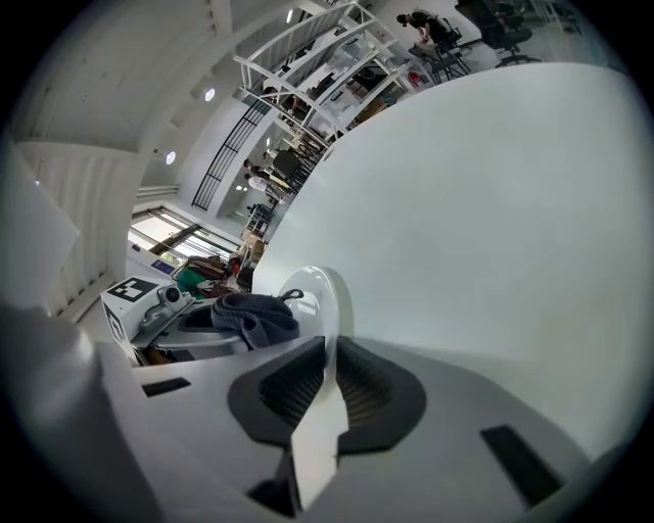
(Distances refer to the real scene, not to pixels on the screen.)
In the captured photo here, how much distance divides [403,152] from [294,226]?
300 mm

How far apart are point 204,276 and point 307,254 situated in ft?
10.705

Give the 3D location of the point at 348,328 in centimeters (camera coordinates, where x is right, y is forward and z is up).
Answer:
(1.7, 12.7, -5.7)

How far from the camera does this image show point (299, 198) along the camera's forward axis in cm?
49.2

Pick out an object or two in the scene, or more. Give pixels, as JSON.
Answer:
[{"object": "glossy white plate", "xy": [315, 297]}]

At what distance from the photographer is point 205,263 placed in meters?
2.699

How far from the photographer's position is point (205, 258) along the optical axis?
277.9 cm

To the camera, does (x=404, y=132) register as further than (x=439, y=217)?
Yes

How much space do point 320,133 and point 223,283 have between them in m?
3.101

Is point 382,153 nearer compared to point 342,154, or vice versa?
point 382,153

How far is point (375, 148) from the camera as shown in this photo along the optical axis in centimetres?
22.5

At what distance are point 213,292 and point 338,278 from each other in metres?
3.105

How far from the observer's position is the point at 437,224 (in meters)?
0.100

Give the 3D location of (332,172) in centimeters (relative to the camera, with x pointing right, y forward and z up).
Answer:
(0.8, 34.5, 22.1)

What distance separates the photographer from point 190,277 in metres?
2.288

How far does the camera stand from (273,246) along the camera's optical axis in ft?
1.610

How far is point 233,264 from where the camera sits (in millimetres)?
2680

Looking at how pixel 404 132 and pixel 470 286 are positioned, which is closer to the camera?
pixel 470 286
